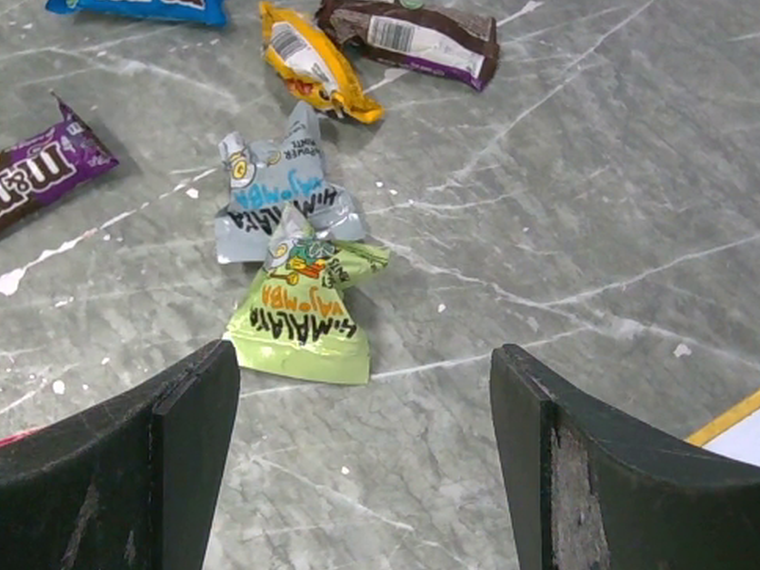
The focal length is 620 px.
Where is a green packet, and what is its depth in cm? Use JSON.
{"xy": [292, 330], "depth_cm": 35.1}
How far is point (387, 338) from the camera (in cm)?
36.1
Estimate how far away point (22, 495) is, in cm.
5.9
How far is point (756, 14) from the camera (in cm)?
45.5
